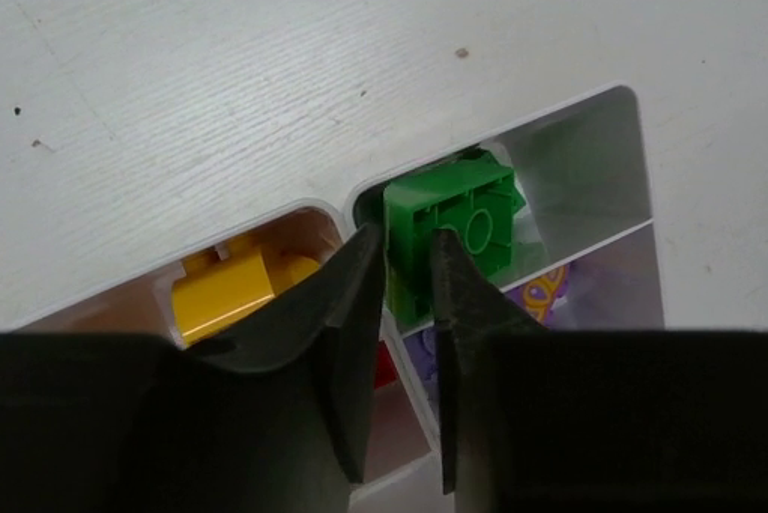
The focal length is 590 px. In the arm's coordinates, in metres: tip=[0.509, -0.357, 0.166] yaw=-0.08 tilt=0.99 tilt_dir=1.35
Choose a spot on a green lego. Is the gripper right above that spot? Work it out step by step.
Green lego: pixel (466, 196)
Spot straight below the gripper: (403, 241)
Error right in the picture ≈ 0.018 m
Error up in the picture ≈ 0.012 m
Picture right, in the arm's axes = (cos(yaw), sin(yaw)) = (cos(-0.08), sin(-0.08)) = (0.997, -0.080)
Picture up, in the arm's axes = (-sin(yaw), cos(yaw)) = (0.080, 0.997)
Move = error right · picture right + error up · picture up = 0.018 · (0.997, -0.080) + 0.012 · (0.080, 0.997) = (0.019, 0.011) m
Goal = tip + move = (0.509, -0.357) + (0.019, 0.011) = (0.528, -0.346) m
Length of the move = √(0.019² + 0.011²) = 0.022 m
Lined up (within 0.02 m)? 0.022 ≥ 0.02, so no
